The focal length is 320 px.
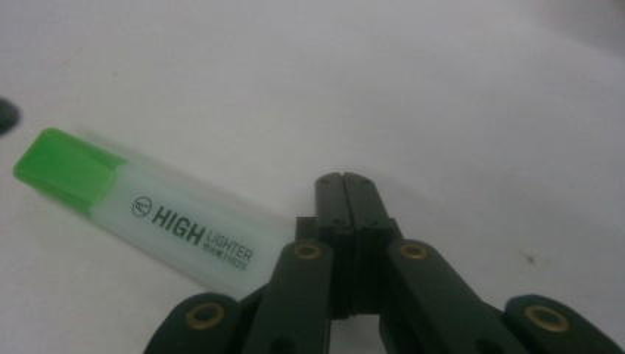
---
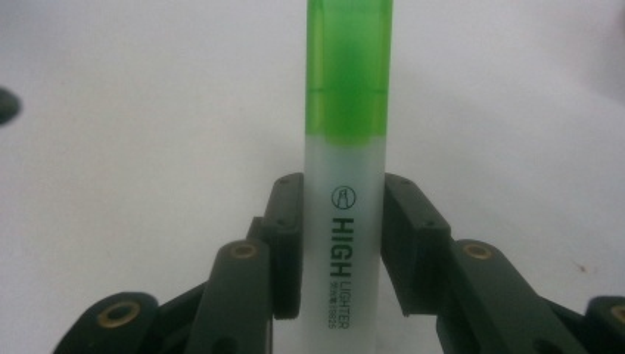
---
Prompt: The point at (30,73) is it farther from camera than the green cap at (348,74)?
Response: Yes.

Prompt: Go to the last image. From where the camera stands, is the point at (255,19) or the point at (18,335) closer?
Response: The point at (18,335).

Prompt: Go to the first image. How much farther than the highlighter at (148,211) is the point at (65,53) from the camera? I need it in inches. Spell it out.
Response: Two inches.

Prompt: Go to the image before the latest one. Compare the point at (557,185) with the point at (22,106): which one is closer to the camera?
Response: The point at (557,185).

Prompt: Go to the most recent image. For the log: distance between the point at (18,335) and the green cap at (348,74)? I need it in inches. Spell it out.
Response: Seven inches.

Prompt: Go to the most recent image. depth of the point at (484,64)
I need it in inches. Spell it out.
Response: Seven inches.

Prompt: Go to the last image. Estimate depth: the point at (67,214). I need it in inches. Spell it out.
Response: Seven inches.

